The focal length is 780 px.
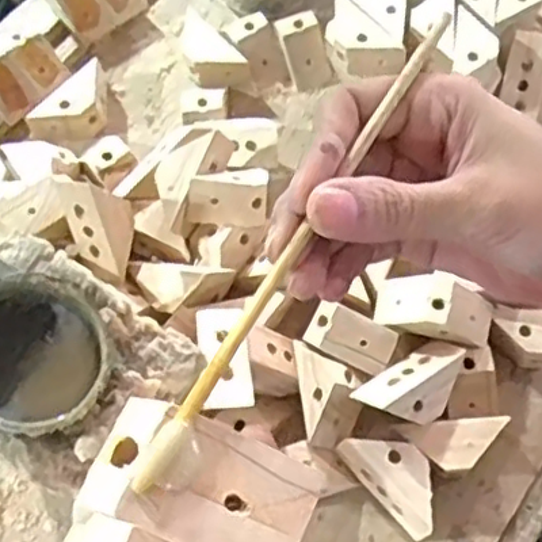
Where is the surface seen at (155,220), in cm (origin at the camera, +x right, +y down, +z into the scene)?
(-9.2, -4.0, 62.6)

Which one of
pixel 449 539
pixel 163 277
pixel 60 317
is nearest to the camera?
pixel 60 317

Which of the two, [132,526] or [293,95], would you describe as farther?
[293,95]

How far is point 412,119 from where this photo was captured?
273 millimetres

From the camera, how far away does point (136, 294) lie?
0.613m

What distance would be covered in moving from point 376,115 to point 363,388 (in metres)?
0.303

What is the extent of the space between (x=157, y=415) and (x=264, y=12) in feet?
1.929

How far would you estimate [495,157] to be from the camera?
259 mm

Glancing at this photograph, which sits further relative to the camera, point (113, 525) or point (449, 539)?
point (449, 539)

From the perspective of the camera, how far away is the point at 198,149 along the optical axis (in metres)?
0.602

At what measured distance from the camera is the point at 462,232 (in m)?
0.254

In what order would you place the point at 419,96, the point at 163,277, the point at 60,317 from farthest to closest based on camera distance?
the point at 163,277 → the point at 60,317 → the point at 419,96

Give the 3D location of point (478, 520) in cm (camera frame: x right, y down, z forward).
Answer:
(14.9, 17.9, 53.9)

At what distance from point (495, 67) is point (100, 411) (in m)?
0.430

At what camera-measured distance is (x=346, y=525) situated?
1.787 ft

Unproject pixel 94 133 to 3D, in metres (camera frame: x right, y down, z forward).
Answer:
(-0.158, -0.123, 0.714)

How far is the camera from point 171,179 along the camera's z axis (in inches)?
24.01

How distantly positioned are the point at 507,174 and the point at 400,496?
32.1cm

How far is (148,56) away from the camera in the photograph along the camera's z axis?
0.766m

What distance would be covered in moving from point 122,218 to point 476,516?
1.126ft

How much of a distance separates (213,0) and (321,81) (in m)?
0.148

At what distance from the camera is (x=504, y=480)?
21.63 inches

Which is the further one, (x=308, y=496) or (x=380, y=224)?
(x=380, y=224)
